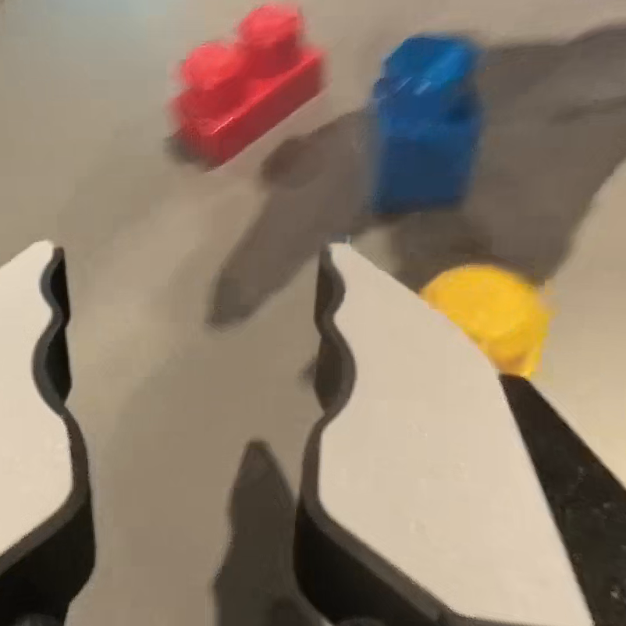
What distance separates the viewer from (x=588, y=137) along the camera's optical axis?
10.35 inches

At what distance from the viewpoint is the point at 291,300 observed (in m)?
0.23

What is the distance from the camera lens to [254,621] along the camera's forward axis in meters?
0.17

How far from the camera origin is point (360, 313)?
10.8 centimetres

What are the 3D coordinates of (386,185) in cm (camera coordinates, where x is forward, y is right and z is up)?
(23.7, 2.3, 4.6)

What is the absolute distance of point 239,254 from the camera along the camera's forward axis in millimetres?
240

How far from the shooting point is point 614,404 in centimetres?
20.4

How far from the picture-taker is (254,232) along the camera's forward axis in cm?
24.6

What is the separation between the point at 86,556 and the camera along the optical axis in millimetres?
74

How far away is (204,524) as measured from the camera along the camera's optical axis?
0.613ft
